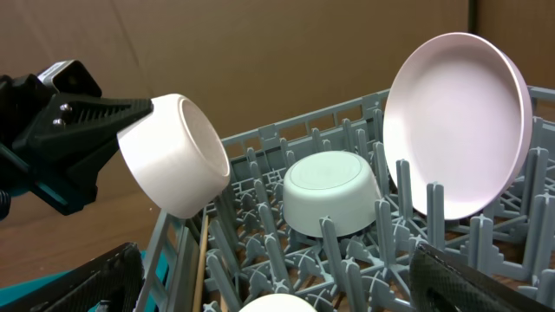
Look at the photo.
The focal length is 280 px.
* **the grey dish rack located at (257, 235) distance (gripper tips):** 26.7 cm
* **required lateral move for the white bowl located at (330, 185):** Right
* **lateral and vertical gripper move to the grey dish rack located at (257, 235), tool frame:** Left: 2.4 cm and down: 16.7 cm
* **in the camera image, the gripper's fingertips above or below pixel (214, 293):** Above
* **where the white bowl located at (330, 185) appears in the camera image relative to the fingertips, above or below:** Above
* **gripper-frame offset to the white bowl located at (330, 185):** Right: 5.5 cm, down: 7.5 cm and forward: 17.4 cm
